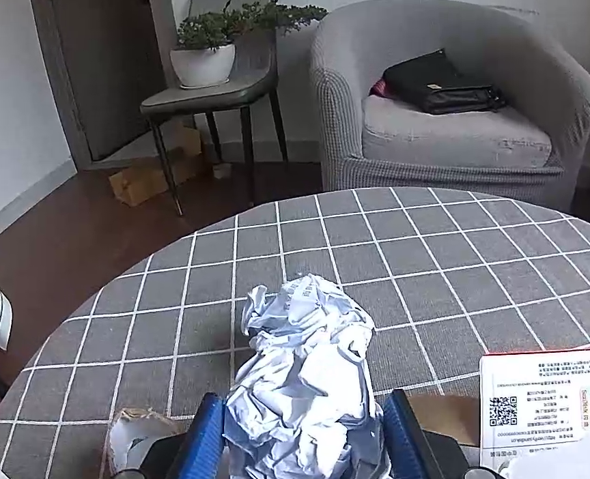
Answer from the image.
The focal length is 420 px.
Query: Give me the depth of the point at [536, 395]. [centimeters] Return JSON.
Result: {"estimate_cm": 12.2}
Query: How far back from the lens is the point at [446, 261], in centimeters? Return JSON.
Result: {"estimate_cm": 26.0}
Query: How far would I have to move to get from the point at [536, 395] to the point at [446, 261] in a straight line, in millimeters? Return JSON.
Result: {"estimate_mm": 144}
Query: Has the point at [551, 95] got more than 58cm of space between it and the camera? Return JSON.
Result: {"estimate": true}
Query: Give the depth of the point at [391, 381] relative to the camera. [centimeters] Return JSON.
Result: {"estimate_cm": 18.7}
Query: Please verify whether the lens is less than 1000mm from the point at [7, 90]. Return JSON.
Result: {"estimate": false}
